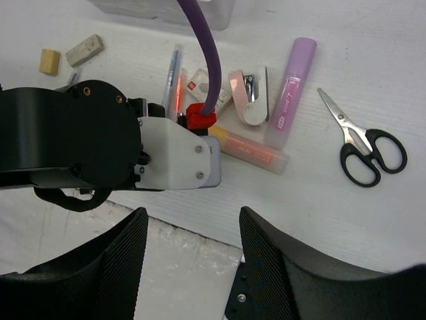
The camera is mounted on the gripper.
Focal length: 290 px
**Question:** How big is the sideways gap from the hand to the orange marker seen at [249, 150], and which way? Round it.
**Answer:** Looks like 6 centimeters right.

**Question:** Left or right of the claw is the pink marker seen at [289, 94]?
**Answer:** From what I can see, right.

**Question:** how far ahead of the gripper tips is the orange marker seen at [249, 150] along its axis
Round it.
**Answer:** Around 14 centimeters forward.

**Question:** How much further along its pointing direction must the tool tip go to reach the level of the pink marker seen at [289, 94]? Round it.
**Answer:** Around 18 centimeters forward.

